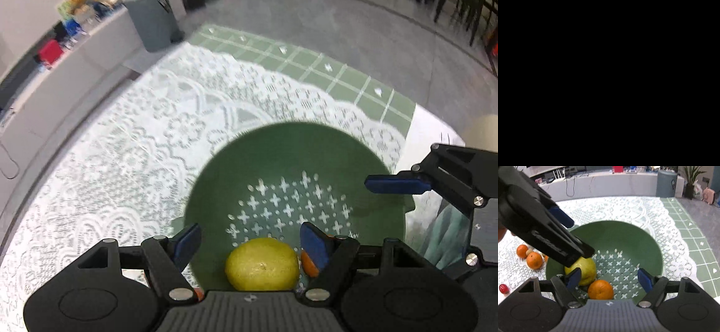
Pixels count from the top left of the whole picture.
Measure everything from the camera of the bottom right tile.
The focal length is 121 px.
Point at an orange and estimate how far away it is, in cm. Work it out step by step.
Position in the image: (601, 289)
Opposite edges: (587, 289), (613, 289)
Span in pixels = 613 - 587 = 26 px
Actual span: about 4.4 cm
Distance from the camera = focal length * actual span / span in pixels = 121 * 4.4 / 26 = 20.5 cm
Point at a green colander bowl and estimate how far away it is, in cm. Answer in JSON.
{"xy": [643, 249], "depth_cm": 23.2}
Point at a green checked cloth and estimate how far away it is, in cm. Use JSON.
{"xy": [700, 246], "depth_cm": 28.4}
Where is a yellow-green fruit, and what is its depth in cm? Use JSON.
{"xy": [587, 270], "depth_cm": 20.7}
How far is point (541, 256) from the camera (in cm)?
27.6
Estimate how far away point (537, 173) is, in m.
1.526
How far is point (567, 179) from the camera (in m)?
1.423
